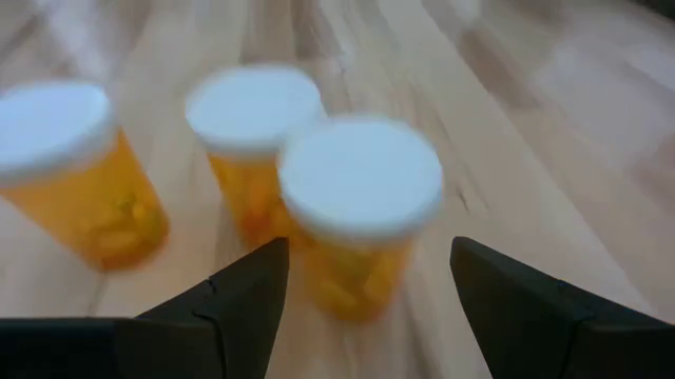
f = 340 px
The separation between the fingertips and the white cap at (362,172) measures 29 millimeters.
